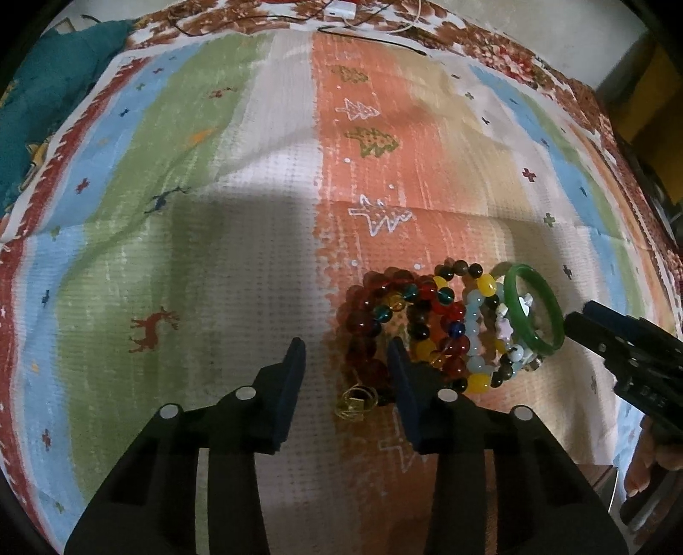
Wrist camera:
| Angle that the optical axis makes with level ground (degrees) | 67 |
